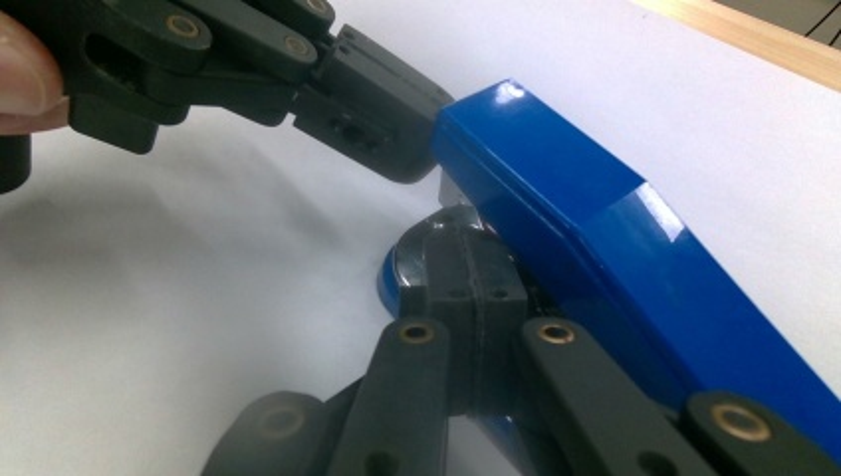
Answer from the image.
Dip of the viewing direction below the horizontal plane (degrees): 53
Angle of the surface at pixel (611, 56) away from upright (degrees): 90
